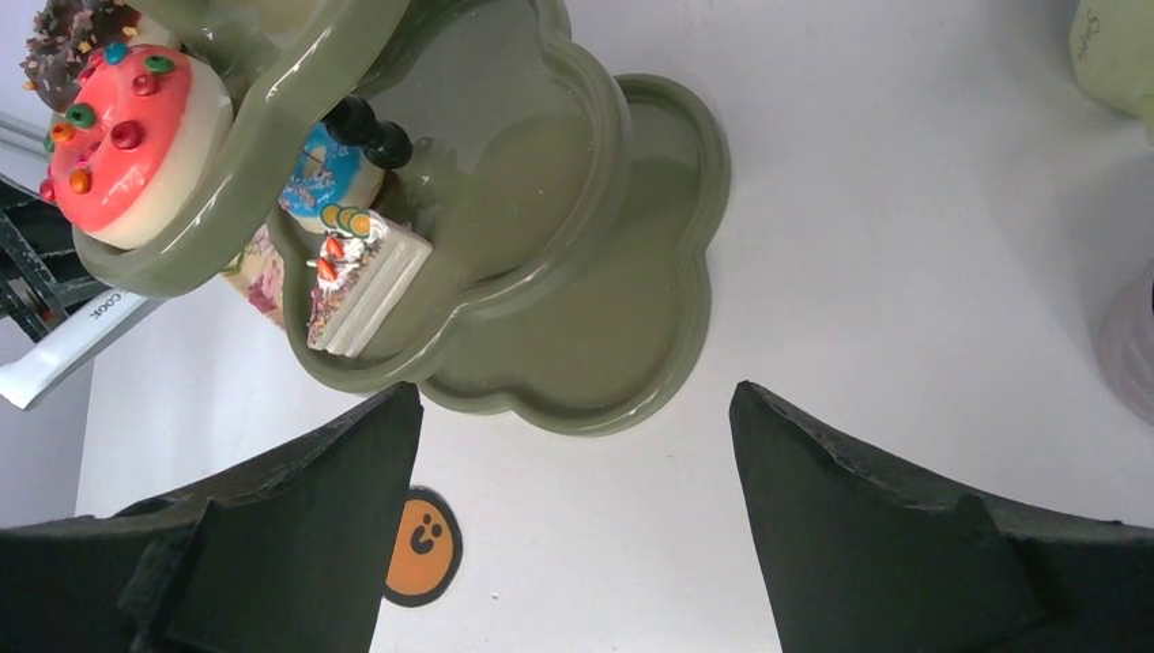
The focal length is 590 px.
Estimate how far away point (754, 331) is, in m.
0.343
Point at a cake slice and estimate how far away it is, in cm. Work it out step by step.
Pixel: (374, 255)
Endpoints: (352, 356), (380, 216)
Apparent size = √((380 − 352)² + (356 − 216)²) = 143 px
Actual size ≈ 7.2 cm
Depth = focal length × actual size ÷ apparent size = 590 × 7.2 ÷ 143 = 29.7 cm
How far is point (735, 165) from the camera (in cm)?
37.1
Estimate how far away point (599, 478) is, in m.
0.369
